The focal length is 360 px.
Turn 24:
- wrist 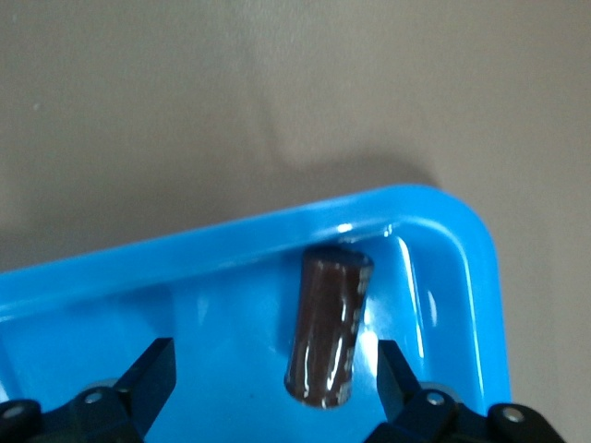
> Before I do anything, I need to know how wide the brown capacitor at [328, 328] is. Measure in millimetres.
About 24 mm.
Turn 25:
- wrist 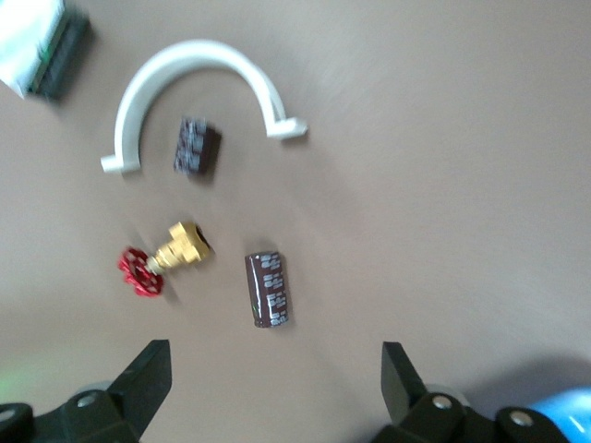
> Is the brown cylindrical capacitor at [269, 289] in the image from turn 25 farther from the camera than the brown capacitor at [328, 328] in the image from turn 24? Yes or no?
Yes.
